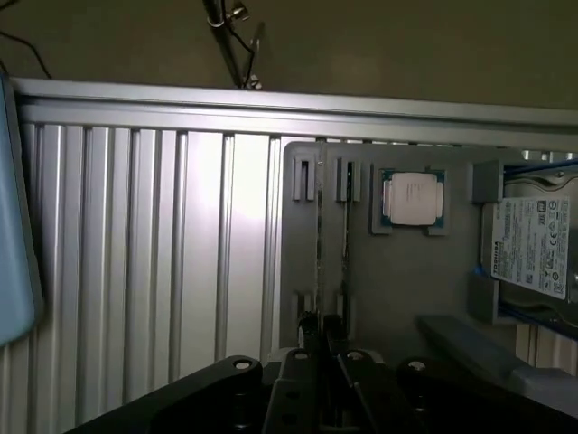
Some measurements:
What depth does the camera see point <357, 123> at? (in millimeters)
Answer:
About 305 mm
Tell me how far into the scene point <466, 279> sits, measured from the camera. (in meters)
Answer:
About 0.303 m
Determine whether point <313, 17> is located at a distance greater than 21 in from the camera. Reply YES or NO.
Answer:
YES
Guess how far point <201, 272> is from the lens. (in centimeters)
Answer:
About 30.4 cm
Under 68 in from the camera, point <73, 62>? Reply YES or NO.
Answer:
YES
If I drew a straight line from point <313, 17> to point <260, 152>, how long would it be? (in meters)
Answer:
About 1.017 m
